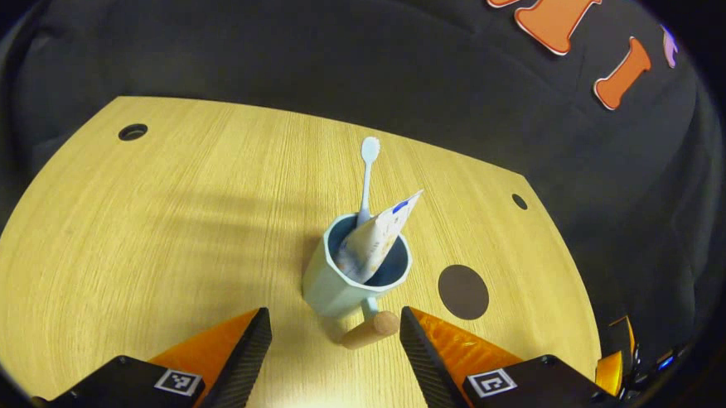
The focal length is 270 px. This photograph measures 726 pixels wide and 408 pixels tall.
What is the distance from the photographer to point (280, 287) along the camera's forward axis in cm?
27.1

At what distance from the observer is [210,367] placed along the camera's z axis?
71 millimetres

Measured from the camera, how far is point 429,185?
51.1 cm

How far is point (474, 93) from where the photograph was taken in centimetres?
48.9

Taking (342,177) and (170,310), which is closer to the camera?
(170,310)

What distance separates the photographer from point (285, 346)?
224mm

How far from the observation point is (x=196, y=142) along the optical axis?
0.39 m

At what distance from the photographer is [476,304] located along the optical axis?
0.34 m

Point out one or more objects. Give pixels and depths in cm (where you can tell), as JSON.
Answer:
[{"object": "dark round coaster", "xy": [463, 292], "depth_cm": 34.4}, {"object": "wooden desktop", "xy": [155, 237], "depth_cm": 24.7}, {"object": "light toothbrush", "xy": [368, 175]}, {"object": "white toothpaste tube", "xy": [379, 237]}, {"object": "wooden handle", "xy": [370, 330]}, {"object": "pale blue cup", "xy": [337, 283], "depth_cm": 19.6}]

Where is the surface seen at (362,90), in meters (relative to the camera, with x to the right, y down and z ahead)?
(0.004, -0.255, 0.481)

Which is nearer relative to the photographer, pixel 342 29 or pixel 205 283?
pixel 205 283

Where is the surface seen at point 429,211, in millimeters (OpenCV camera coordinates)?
(117, 14, 455)

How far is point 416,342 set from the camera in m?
0.12

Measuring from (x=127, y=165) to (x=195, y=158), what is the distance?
0.12 meters

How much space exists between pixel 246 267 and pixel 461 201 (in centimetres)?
41.7

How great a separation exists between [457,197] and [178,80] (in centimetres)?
63.9

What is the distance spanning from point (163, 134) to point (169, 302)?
0.35m

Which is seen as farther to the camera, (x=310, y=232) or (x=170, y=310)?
(x=310, y=232)
